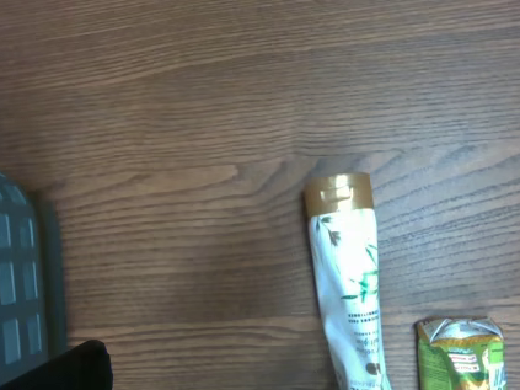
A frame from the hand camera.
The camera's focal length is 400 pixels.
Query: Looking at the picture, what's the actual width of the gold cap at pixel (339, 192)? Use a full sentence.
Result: The real width of the gold cap at pixel (339, 192) is roughly 24 millimeters.
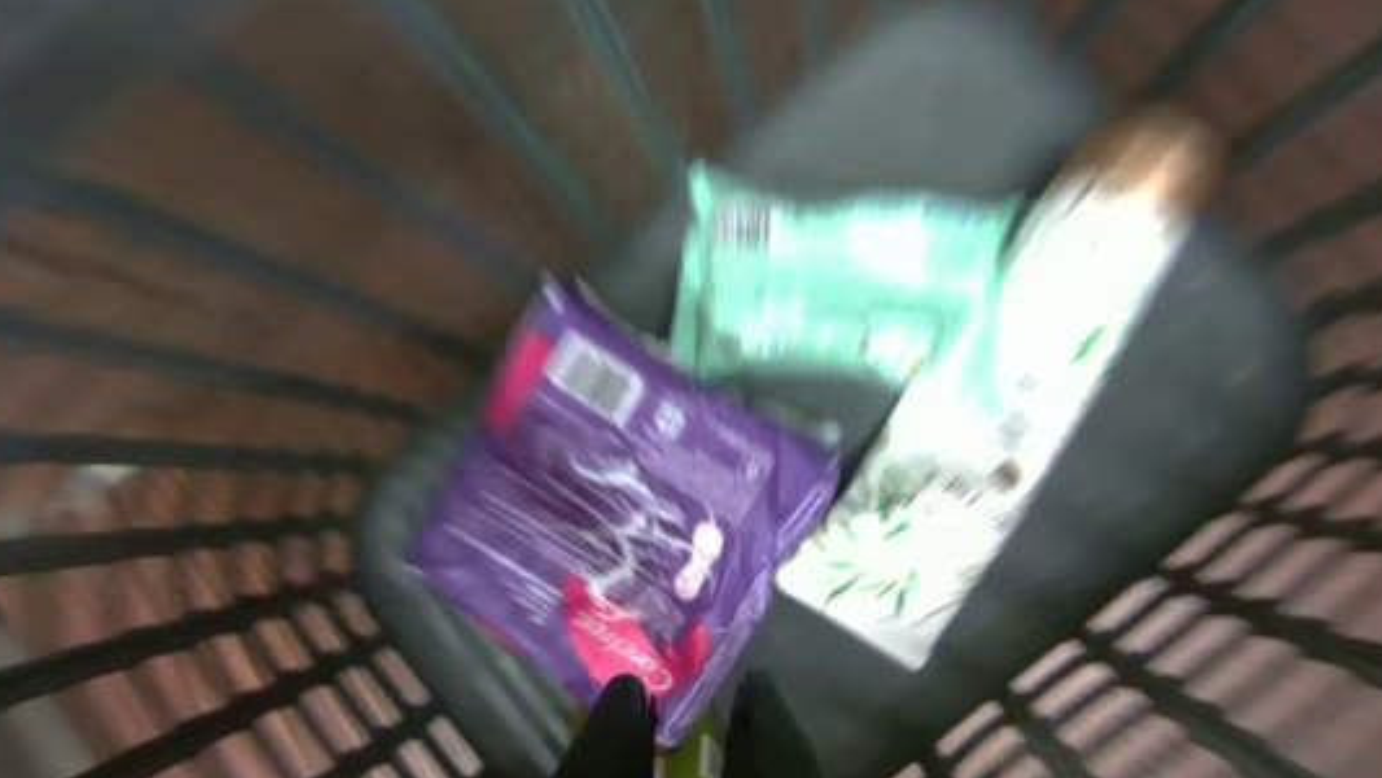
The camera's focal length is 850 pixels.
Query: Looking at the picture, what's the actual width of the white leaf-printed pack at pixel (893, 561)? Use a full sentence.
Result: The real width of the white leaf-printed pack at pixel (893, 561) is roughly 48 millimeters.
